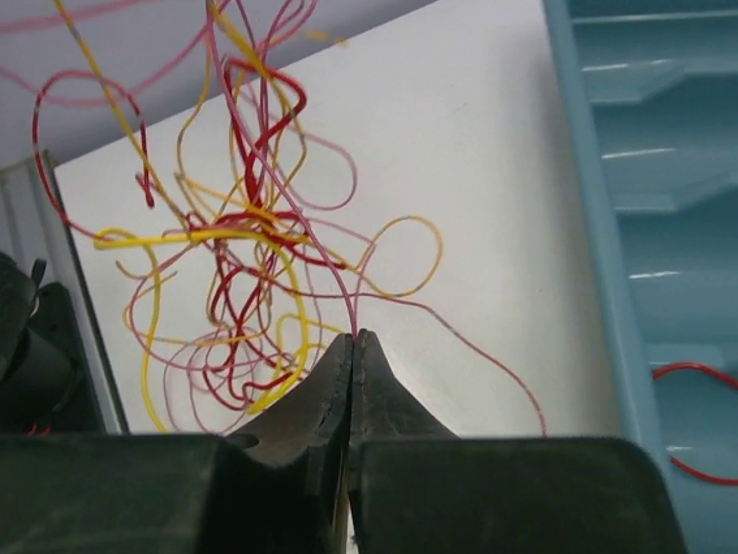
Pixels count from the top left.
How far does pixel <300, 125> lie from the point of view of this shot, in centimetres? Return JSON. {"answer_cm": 52.9}
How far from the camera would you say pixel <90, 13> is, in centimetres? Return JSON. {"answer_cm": 48.8}
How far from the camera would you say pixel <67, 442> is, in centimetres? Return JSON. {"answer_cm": 3.5}
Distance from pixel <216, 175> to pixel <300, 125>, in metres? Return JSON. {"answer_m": 0.099}
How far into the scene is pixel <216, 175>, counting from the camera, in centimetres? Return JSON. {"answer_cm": 50.2}
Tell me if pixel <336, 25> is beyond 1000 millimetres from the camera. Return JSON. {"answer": false}
